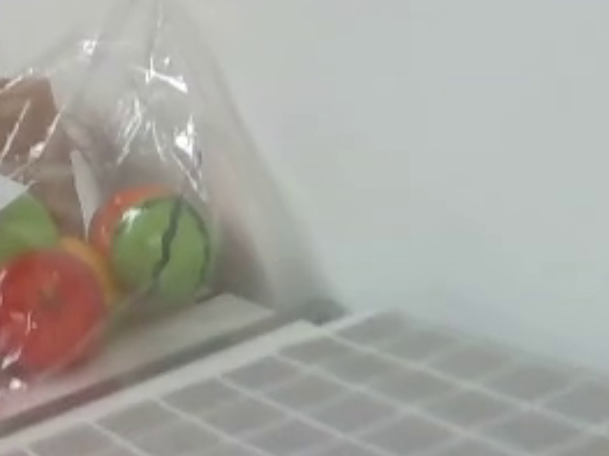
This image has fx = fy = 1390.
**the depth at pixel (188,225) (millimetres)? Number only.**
995

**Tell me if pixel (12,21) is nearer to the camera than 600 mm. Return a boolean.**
False

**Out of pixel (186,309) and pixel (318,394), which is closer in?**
pixel (318,394)

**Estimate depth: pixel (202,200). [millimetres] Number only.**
1015

